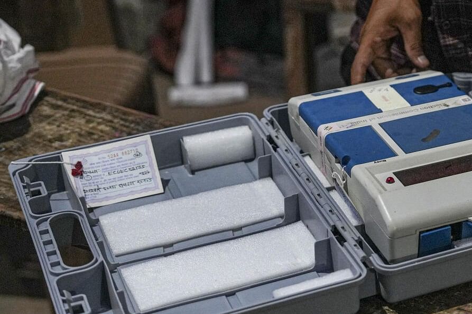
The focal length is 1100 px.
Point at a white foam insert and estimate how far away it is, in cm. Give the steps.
Position in the image: (221, 267)
Edge pixels: (129, 289), (314, 244)
Size in the image = sqrt((314 - 129)^2 + (289 - 244)^2) = 190 px
Real size: about 22.4 cm
Depth = focal length * real size / size in the image = 1100 * 22.4 / 190 = 129.7 cm
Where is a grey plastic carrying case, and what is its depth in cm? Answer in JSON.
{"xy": [306, 206], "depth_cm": 136.2}
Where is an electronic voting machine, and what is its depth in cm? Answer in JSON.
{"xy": [424, 162], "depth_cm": 133.1}
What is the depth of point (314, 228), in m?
1.350
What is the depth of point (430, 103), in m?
1.450
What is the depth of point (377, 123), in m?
1.404
